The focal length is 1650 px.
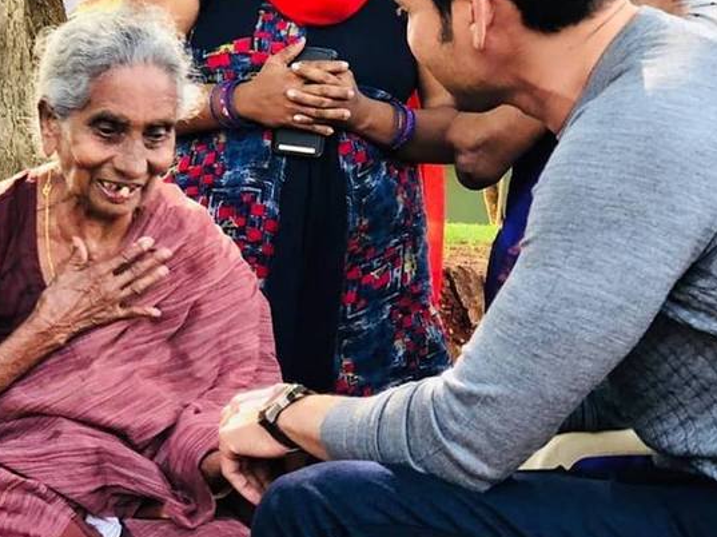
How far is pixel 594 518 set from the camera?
246 cm

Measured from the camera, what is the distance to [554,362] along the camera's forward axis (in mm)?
2291

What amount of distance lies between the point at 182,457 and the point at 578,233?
1267mm

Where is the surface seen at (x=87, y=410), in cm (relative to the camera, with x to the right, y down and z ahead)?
(-54, 28, 328)

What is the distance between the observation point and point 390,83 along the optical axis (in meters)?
4.10

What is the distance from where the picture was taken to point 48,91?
3.33m

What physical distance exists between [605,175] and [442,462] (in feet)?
1.63

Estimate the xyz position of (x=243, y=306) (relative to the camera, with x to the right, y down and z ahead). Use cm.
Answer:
(-24, 8, 350)

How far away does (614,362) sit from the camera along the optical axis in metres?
2.31

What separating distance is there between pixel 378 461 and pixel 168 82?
1158mm

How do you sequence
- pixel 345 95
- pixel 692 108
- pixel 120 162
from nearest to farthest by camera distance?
pixel 692 108, pixel 120 162, pixel 345 95

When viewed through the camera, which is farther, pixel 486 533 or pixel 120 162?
pixel 120 162

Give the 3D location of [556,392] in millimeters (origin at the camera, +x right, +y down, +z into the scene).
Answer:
(276, 173, 2312)

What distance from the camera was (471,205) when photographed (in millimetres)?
19693

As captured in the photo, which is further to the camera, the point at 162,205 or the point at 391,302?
the point at 391,302

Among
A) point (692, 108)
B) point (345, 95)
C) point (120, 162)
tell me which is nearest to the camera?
point (692, 108)

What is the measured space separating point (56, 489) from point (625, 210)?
1.42 metres

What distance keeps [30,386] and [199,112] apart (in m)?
0.96

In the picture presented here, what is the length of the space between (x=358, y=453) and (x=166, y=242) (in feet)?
3.47

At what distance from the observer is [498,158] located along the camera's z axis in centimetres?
383

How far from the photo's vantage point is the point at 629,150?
2.27m

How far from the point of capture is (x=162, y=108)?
3.34m
